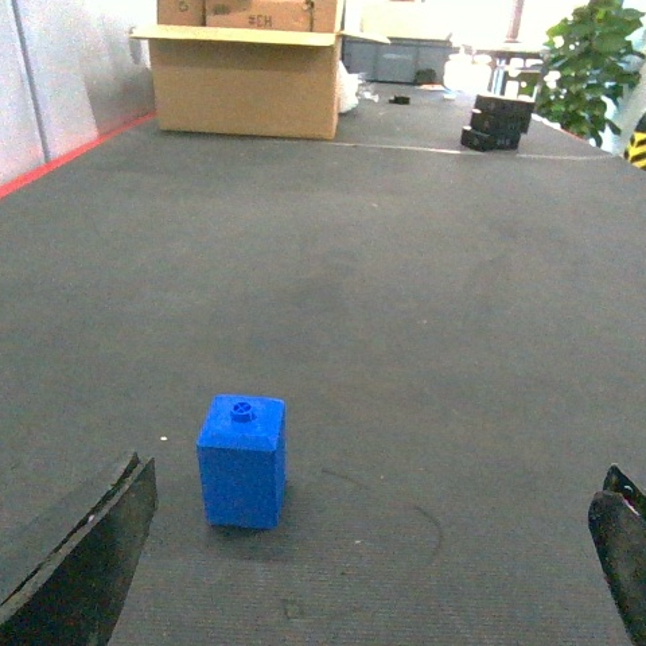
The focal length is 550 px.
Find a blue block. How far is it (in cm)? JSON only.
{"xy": [242, 460], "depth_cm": 31.2}
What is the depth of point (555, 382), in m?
0.497
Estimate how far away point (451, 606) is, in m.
0.302
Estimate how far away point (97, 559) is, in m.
0.083
